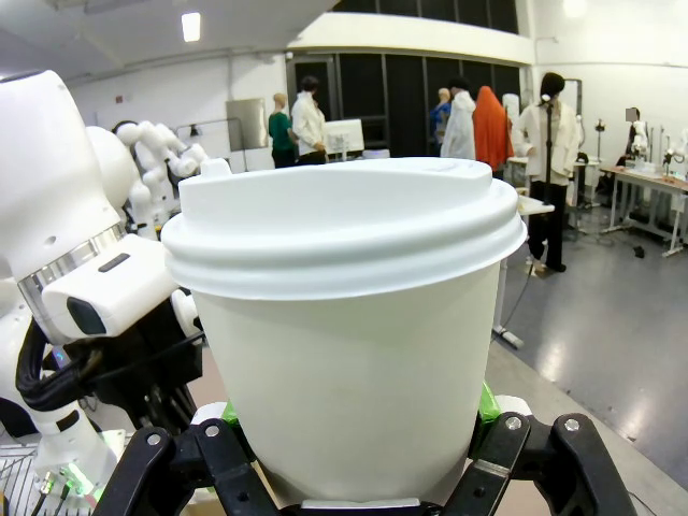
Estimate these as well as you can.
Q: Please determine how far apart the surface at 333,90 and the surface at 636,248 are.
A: About 16.3 feet
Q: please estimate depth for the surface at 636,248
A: About 11.1 feet
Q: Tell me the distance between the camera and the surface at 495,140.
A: About 13.5 feet
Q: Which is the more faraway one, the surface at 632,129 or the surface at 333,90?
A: The surface at 333,90
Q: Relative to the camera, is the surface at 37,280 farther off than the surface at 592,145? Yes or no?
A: No
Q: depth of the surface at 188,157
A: About 6.5 feet
